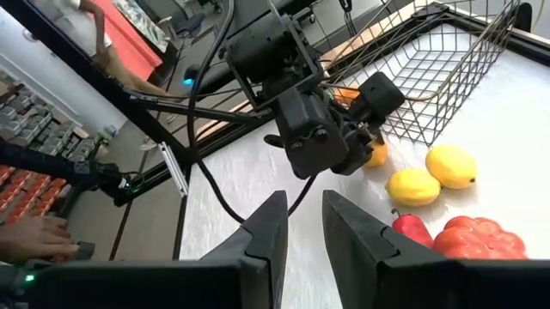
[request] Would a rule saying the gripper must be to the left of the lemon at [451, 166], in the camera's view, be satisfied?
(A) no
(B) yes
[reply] B
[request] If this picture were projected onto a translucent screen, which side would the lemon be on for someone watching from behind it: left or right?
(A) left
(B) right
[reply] A
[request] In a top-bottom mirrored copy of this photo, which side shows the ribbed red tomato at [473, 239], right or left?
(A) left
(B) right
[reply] B
